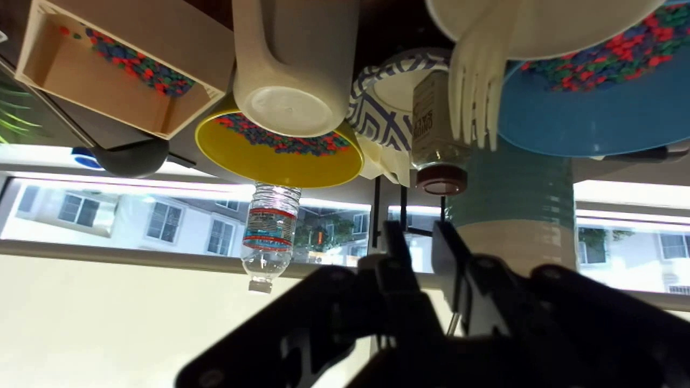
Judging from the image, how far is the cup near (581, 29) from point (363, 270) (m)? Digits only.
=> 0.154
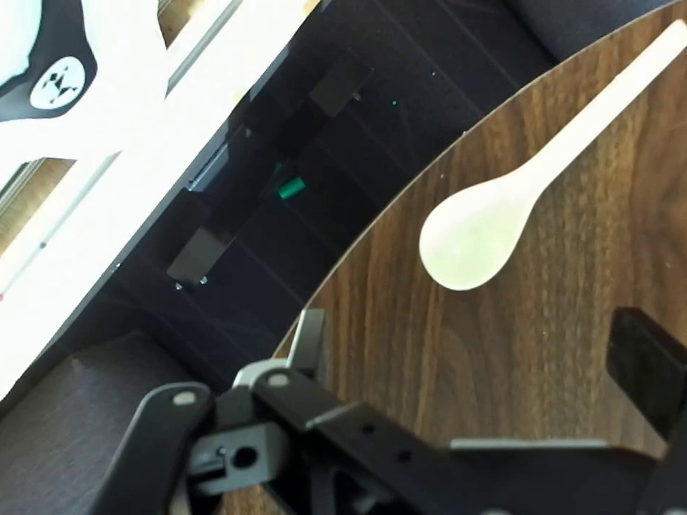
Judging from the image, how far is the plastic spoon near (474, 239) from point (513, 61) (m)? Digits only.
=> 1.231
